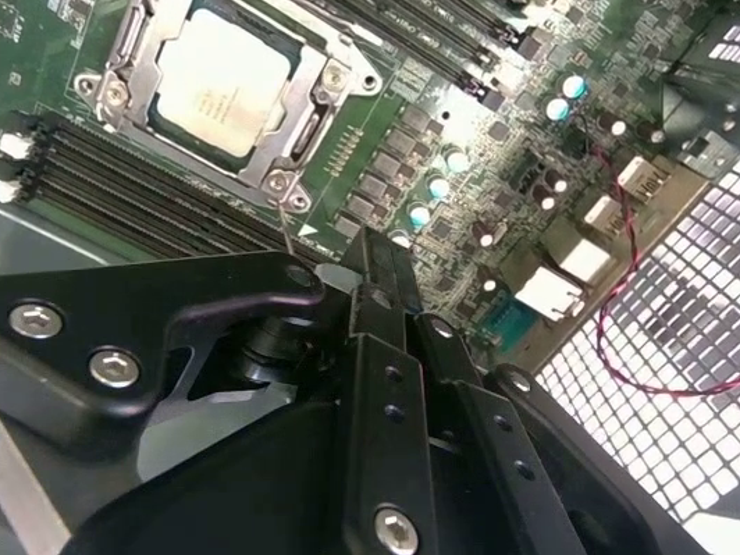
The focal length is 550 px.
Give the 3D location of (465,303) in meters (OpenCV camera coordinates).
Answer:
(0.045, 0.013, 0.262)

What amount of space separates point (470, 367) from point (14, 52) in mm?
209

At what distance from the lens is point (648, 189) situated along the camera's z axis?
221 mm

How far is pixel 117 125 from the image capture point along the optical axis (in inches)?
8.51

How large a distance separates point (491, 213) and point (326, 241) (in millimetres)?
73

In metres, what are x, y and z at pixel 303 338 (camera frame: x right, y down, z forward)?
(-0.013, 0.012, 0.110)

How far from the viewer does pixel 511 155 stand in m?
0.230

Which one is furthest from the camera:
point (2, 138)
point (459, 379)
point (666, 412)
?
point (2, 138)

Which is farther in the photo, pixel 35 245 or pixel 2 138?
pixel 35 245

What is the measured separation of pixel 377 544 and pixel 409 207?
186 mm

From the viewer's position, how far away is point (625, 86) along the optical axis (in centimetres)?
21.8

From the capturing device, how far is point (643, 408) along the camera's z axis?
0.179 meters

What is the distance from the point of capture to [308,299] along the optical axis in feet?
0.351

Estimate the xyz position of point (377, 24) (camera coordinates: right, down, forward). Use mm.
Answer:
(3, -93, 204)

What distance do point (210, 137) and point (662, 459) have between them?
191 millimetres

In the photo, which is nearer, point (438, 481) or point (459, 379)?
point (438, 481)

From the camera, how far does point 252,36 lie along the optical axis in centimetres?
19.9

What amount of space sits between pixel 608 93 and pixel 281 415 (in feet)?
0.644

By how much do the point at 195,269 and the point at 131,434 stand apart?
0.116 feet

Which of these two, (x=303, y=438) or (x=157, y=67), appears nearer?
(x=303, y=438)

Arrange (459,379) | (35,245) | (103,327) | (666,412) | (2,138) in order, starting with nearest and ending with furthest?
(103,327), (459,379), (666,412), (2,138), (35,245)

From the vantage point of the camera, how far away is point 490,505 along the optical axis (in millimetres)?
78

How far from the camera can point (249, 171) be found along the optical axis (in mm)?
222
